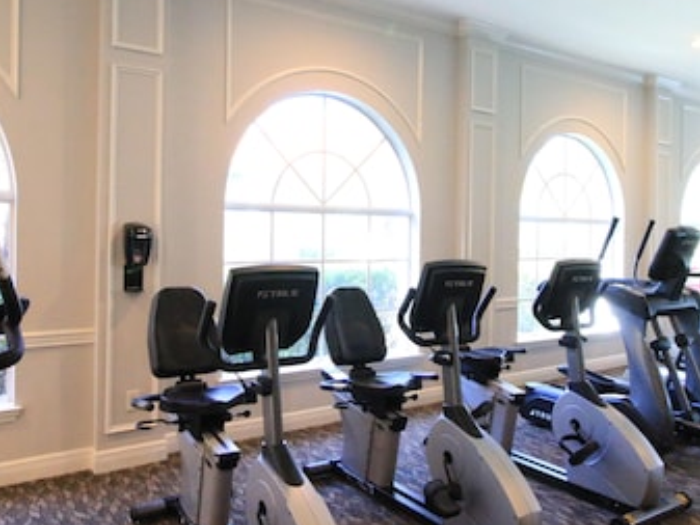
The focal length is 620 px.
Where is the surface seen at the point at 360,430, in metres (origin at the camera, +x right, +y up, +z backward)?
(0.05, -0.90, -3.38)

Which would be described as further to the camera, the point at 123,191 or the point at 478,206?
the point at 478,206

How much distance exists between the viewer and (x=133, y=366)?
3601 mm

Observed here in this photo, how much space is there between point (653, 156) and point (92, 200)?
232 inches

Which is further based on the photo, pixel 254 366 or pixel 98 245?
pixel 98 245

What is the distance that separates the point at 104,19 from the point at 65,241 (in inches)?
50.5

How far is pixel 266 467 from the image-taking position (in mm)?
2305

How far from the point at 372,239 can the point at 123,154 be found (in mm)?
2117

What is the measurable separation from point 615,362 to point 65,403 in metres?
5.41

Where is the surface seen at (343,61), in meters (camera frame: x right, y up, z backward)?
(-0.05, 1.50, -4.55)

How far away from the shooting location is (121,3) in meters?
3.47

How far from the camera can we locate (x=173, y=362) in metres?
2.86

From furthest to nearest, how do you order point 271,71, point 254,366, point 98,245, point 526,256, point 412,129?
point 526,256, point 412,129, point 271,71, point 98,245, point 254,366

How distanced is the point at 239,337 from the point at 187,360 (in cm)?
68

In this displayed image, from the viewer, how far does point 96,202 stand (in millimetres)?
3499

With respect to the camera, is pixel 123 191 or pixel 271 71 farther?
pixel 271 71

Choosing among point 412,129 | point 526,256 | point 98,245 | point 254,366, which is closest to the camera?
point 254,366

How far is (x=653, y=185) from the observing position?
6.87 metres

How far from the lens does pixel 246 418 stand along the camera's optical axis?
13.5 ft

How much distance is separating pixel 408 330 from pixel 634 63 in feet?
15.9

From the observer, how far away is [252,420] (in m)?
4.15

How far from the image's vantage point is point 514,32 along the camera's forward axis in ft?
17.8

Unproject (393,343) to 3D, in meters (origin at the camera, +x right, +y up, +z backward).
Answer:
(0.35, -0.66, -5.12)
